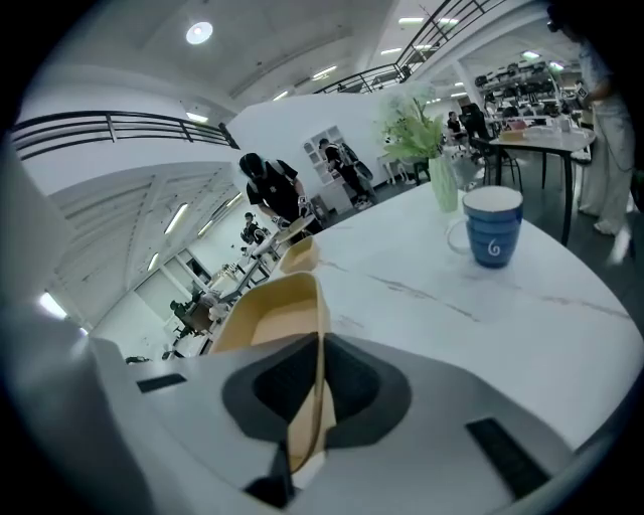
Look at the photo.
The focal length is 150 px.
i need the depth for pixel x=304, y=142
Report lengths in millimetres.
approximately 2901mm

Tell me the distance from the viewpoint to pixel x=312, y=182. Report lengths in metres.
approximately 3.311m

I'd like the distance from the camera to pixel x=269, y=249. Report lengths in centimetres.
approximately 289.8cm

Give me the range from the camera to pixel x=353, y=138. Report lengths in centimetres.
approximately 284.5cm

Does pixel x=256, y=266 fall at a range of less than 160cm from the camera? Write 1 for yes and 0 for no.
0

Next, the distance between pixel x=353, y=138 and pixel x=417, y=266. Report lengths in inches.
approximately 149.6in

